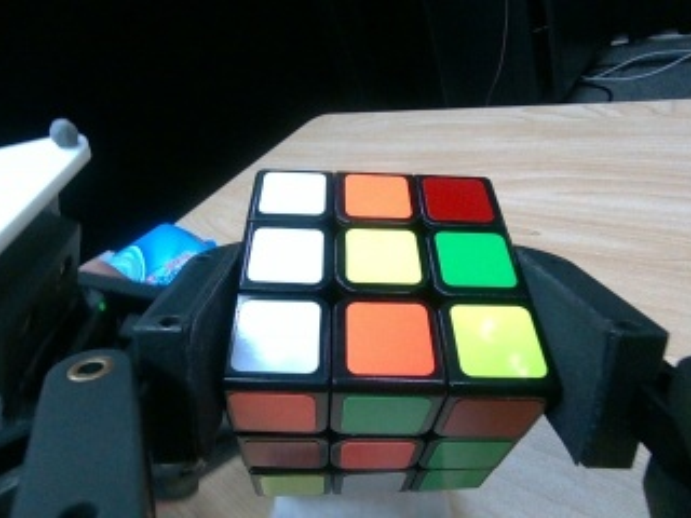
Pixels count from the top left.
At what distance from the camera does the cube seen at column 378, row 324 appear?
Around 8.0cm.
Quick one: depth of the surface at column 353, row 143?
Around 56.7cm.
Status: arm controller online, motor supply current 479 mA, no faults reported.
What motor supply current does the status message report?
The reported motor supply current is 479 mA.
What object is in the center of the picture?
A Rubik's cube
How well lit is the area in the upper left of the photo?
It is very dark, almost completely black.
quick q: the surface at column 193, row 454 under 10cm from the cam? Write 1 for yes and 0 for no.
1
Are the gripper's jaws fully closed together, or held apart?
Held apart, partly open
